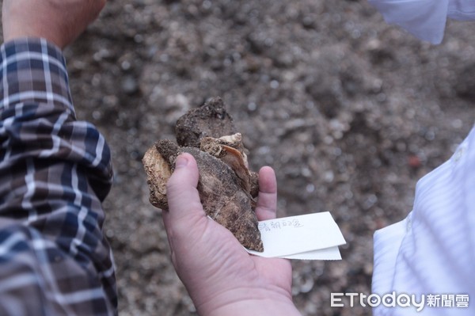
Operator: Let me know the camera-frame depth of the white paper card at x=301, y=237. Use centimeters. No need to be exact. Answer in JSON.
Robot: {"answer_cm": 55}
